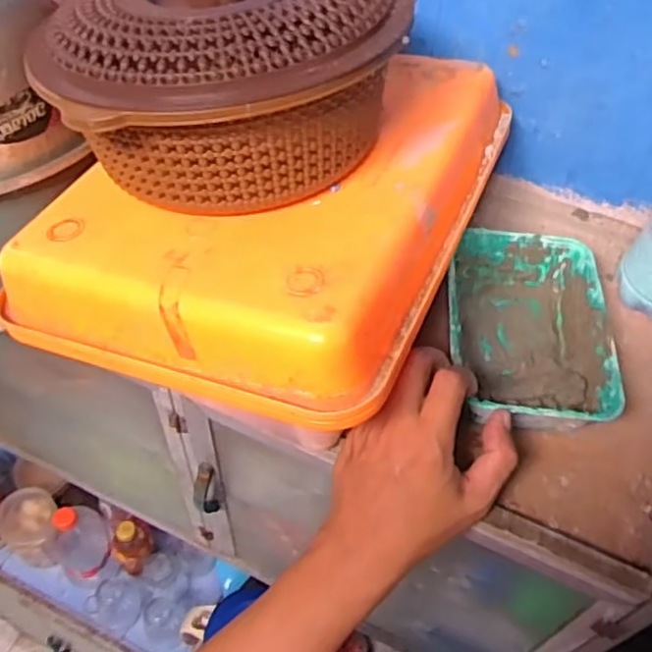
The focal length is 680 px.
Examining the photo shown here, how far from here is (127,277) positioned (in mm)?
389

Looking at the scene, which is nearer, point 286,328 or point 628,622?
point 286,328

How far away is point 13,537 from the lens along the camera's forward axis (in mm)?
1108

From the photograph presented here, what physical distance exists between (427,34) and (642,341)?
0.993ft

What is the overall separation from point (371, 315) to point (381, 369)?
3.3cm

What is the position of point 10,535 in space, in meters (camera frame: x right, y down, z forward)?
(-0.518, 0.344, 1.113)

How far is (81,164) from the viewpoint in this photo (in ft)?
1.60

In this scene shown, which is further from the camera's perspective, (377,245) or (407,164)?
(407,164)

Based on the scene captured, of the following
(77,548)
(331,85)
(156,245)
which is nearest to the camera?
(331,85)

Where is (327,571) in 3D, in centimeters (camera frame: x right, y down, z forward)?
(0.1, 15.2, 41.9)

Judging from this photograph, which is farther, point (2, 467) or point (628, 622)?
point (2, 467)

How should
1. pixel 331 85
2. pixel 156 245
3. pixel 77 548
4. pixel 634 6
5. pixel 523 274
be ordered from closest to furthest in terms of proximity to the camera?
pixel 331 85 < pixel 156 245 < pixel 634 6 < pixel 523 274 < pixel 77 548

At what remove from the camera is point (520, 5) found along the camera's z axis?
0.51 meters

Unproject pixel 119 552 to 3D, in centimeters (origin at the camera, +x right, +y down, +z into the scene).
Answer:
(-33.1, 36.2, 108.6)

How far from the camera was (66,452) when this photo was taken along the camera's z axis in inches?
30.72

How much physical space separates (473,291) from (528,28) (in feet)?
0.68

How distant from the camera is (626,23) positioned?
1.600 ft

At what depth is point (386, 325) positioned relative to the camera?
1.257 ft

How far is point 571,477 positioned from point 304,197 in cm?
26.2

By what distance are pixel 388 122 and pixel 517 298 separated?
0.19 m

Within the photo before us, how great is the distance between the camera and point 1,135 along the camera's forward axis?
445 millimetres

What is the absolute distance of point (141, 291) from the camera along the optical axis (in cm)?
38.3

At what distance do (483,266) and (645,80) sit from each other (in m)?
0.18
